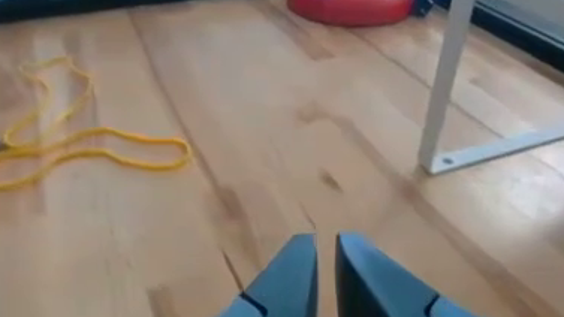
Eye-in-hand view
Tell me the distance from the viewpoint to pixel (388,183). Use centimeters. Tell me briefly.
Seen from the camera, pixel (388,183) lies at a depth of 31.6 centimeters.
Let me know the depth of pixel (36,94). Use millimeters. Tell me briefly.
In camera coordinates, pixel (36,94) has a depth of 400 millimeters.
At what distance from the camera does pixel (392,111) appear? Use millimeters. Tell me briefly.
Pixel (392,111) lies at roughly 388 millimeters from the camera.
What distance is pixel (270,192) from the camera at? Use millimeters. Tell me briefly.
Pixel (270,192) lies at roughly 307 millimeters from the camera.
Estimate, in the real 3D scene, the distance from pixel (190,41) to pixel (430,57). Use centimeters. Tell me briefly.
Straight-line distance, pixel (190,41) to pixel (430,57): 23.5 centimeters.
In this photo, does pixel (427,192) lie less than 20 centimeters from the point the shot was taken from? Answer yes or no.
no
